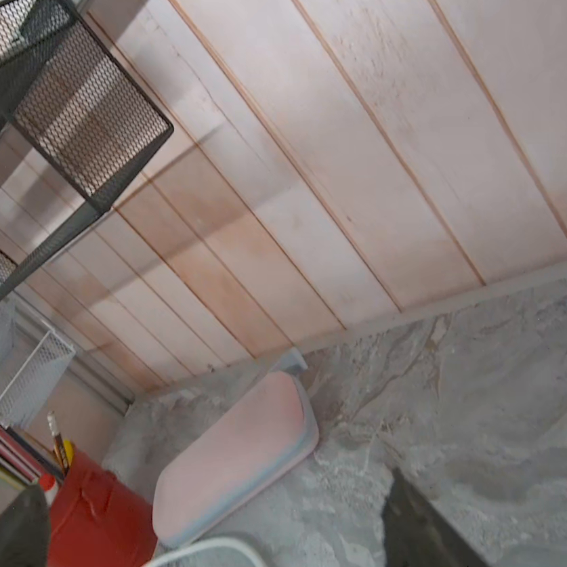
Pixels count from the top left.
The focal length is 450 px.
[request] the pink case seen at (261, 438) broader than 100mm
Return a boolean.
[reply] False
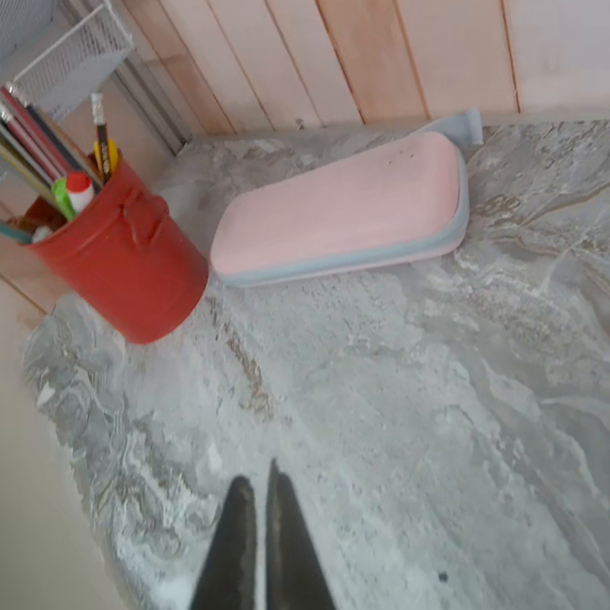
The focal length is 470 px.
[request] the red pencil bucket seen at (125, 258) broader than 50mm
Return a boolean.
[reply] True
